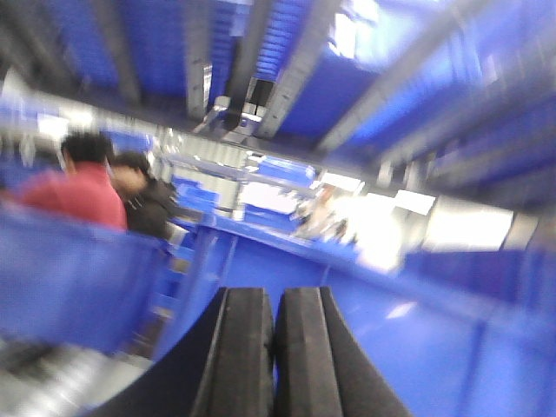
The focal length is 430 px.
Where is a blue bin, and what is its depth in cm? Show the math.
Position in the image: (78, 281)
Endpoints: (61, 342), (86, 223)
Apparent size = sqrt((86 - 61)^2 + (342 - 223)^2) = 122 px
Actual size ≈ 18.5 cm
Distance from the camera = focal length * actual size / apparent size = 430 * 18.5 / 122 = 65.2 cm
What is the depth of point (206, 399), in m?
0.07
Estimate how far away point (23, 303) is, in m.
0.66
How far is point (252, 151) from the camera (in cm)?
102.8
